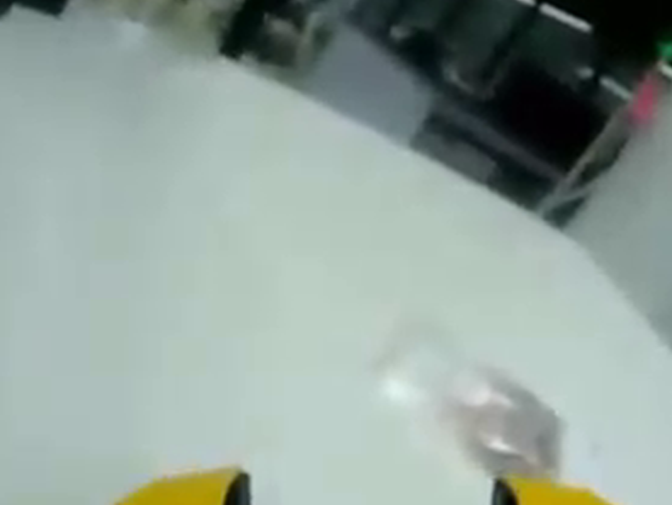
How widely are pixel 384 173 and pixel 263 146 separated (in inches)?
7.44

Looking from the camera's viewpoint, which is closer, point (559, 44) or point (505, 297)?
point (505, 297)

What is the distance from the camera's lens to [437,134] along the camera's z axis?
2.338 m

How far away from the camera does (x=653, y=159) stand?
279.1 centimetres

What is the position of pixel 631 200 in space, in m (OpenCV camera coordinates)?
(1.911, -0.329, 2.896)

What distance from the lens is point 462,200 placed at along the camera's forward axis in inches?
27.95

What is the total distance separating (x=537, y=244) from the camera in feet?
2.539

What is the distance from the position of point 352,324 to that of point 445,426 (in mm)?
80

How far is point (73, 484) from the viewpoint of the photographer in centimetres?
13.2

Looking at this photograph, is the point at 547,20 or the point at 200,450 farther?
the point at 547,20

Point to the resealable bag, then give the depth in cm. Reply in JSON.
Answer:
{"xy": [469, 404], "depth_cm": 29.6}

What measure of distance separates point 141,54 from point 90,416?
399 millimetres

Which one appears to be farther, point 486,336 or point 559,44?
point 559,44

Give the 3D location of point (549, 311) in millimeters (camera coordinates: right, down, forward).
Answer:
(238, 68, 533)

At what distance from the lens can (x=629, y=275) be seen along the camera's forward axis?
287.2 centimetres

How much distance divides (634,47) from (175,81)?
3766 mm

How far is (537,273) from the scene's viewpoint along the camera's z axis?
62.9 cm

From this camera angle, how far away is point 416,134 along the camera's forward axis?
2277mm
